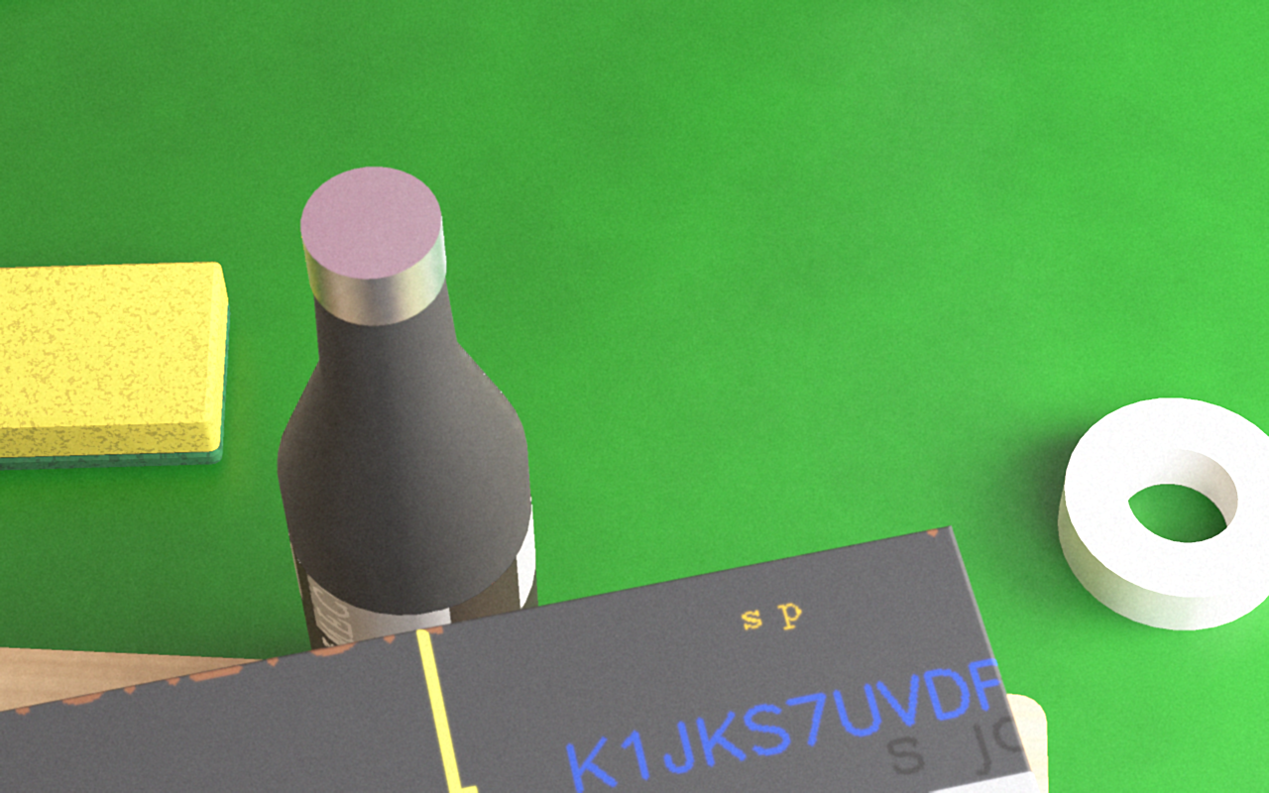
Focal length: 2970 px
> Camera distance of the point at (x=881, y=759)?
50.1 cm
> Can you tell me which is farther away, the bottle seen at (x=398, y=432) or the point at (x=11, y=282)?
the point at (x=11, y=282)
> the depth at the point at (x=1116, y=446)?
85.2 cm
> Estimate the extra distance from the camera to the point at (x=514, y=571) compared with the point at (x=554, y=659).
21.1 cm
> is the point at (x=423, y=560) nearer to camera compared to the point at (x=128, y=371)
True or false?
true
